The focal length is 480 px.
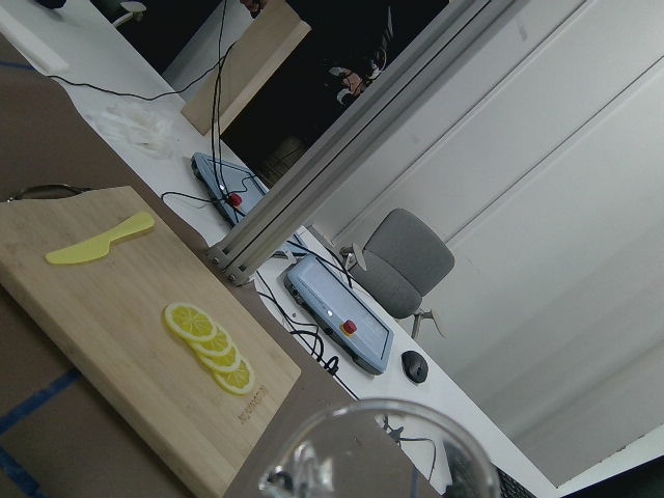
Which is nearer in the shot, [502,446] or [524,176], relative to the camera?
[502,446]

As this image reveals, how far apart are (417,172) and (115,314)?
2162mm

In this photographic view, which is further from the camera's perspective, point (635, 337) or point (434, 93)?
point (635, 337)

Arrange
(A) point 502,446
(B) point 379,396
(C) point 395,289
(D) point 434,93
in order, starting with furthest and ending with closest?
(C) point 395,289
(A) point 502,446
(B) point 379,396
(D) point 434,93

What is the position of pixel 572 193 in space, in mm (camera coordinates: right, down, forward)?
(1168, -264, 2345)

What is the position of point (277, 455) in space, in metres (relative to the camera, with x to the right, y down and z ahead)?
(-0.057, 0.214, 0.493)

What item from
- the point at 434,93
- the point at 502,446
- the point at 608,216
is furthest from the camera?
the point at 608,216

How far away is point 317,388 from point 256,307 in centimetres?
13.8

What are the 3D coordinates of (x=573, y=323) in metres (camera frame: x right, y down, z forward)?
(1.248, 0.394, 2.494)

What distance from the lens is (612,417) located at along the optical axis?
207.2cm

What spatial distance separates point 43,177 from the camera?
536 mm

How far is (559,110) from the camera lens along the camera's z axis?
2259mm

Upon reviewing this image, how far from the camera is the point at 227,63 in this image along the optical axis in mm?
1232

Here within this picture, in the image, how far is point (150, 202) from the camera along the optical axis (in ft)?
2.16

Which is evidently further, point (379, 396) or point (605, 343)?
point (605, 343)

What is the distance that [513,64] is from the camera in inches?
88.77

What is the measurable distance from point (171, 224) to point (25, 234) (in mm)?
224

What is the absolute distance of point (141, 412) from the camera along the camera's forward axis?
39.8cm

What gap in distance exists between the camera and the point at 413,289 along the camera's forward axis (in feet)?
7.40

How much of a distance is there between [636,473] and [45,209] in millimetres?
848

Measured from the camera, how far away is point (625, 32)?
83.62 inches

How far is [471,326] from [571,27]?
1533 mm

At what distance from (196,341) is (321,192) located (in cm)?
24.0
